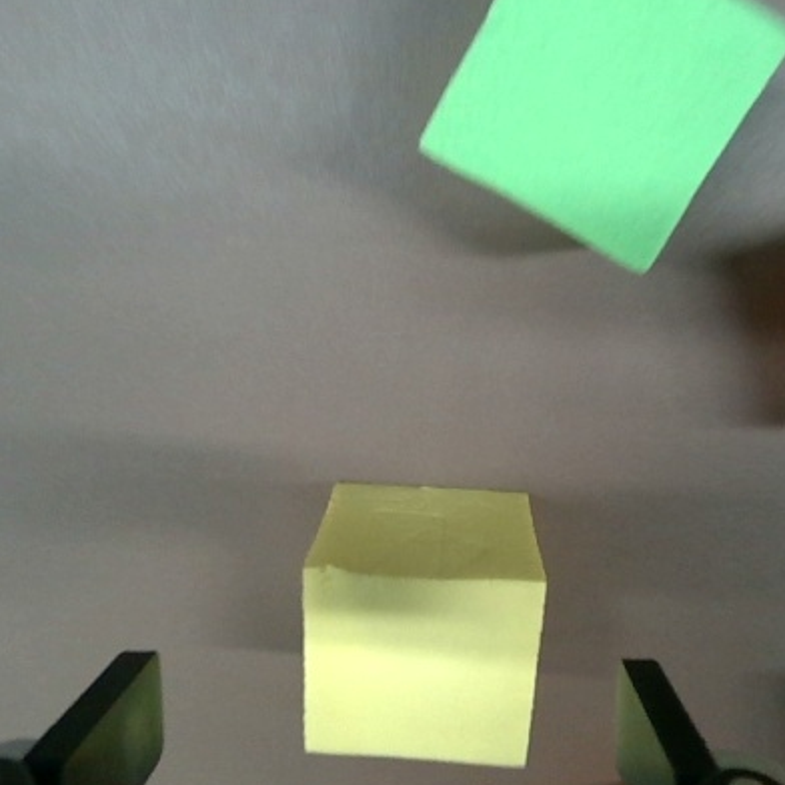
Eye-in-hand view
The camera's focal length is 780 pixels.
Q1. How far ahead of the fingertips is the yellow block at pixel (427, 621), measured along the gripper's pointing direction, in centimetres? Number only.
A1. 4.2

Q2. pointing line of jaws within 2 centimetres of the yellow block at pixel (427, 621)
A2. Yep.

